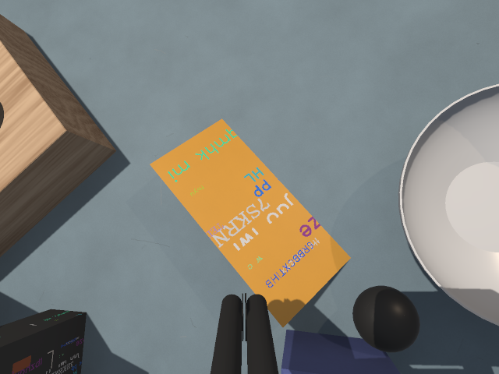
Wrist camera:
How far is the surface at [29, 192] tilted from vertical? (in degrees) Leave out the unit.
0
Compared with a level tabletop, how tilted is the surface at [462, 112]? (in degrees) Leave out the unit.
52
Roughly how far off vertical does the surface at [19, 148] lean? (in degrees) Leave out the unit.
90
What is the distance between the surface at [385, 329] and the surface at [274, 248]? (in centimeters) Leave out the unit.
8.5
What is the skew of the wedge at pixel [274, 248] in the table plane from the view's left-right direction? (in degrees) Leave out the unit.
49
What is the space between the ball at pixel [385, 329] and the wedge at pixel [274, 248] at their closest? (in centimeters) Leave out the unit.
2.0
